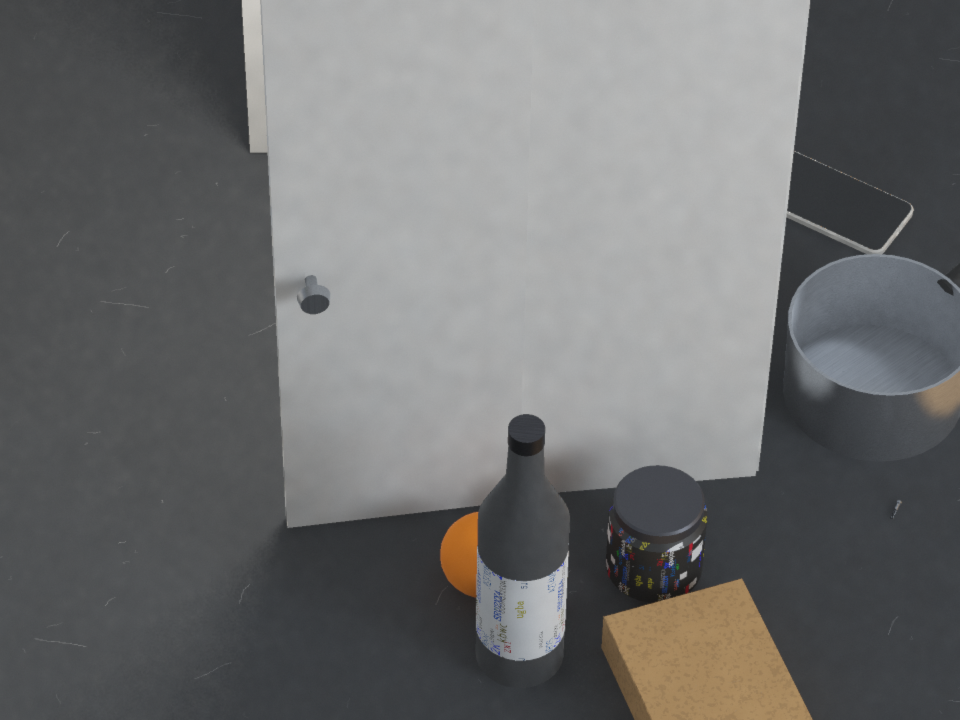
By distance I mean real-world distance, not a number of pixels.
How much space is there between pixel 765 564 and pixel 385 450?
351 mm

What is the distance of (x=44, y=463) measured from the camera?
318.3cm

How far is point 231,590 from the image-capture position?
3.091 meters

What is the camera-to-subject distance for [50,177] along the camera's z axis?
3417 mm

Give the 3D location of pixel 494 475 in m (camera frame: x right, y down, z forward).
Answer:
(0.013, 0.102, 3.124)

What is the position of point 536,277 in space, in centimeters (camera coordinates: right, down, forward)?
(4.7, -6.9, 294.7)

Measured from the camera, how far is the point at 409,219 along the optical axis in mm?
2858

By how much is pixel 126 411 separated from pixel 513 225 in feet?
1.683

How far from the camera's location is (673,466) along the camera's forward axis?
10.362 feet

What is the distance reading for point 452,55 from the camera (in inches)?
107.36

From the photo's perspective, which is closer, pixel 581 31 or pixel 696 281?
pixel 581 31

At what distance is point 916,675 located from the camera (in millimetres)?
3039

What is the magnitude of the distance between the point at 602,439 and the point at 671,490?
10.2 centimetres

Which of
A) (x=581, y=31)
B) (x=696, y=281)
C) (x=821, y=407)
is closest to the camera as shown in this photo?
(x=581, y=31)

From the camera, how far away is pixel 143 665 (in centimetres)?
303.7

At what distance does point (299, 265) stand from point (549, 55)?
11.25 inches

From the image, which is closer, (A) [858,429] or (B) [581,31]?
(B) [581,31]
